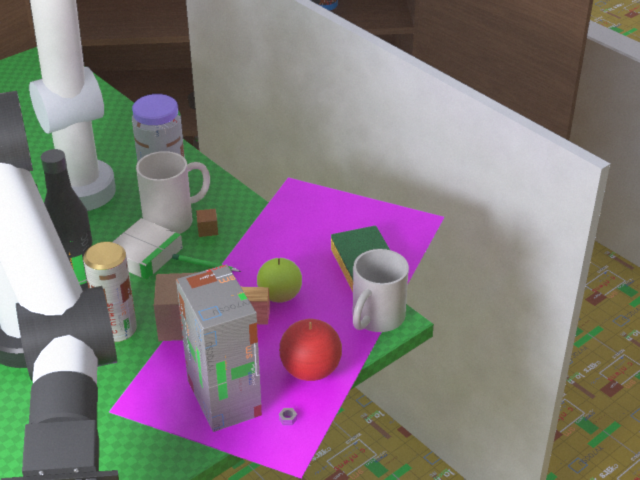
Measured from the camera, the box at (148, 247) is 1.54 m away.
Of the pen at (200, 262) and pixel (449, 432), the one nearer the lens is the pen at (200, 262).
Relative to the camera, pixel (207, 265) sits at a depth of 1.54 m.
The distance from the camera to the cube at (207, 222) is 1.59 m.
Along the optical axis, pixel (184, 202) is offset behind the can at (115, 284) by 0.22 m.
